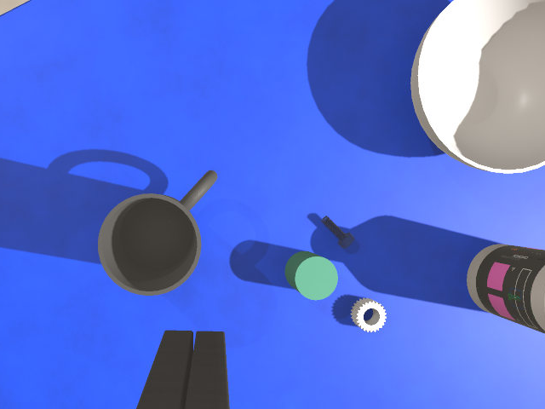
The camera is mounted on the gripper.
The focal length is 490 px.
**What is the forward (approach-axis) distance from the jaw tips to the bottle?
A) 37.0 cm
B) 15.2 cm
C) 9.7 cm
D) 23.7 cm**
D

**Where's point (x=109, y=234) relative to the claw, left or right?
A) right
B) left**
B

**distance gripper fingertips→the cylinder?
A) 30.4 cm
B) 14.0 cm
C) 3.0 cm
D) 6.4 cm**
A

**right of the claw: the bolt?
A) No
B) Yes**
B

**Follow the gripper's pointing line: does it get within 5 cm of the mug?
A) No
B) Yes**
A

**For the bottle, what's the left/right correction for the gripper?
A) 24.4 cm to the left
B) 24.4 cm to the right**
B

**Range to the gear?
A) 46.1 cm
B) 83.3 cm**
A

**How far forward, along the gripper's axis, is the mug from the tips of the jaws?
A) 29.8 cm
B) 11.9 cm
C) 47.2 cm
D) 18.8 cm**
A

